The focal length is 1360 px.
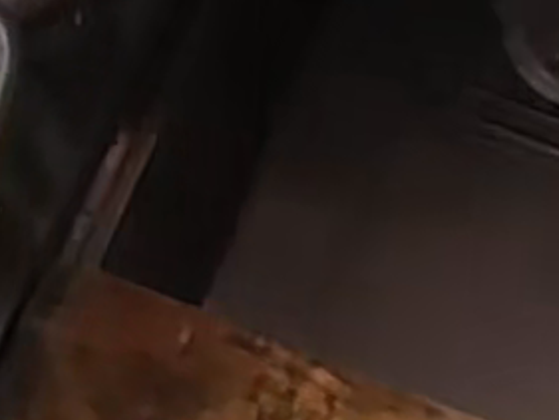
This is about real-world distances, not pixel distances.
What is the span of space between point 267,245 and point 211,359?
33.8 cm

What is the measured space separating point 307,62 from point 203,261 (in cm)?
12.5

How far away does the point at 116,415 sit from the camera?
1.168 ft

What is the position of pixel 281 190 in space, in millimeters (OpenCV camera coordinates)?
(1, -10, 682)

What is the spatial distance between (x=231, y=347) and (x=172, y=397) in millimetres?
21

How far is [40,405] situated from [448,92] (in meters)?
0.32

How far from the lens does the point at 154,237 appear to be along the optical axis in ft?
2.28

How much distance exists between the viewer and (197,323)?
364 millimetres

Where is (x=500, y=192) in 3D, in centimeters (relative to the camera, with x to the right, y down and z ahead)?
(10.1, -0.8, 63.0)

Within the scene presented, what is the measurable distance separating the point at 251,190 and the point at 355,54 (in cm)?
9.1

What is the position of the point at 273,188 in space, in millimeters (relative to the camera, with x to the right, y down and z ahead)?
(-3, -11, 685)

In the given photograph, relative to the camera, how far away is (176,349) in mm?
361

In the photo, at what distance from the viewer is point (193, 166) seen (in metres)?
0.68

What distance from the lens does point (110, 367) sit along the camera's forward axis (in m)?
0.36

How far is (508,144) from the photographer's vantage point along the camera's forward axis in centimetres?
61.8

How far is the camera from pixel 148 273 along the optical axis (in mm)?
704

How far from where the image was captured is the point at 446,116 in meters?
0.62
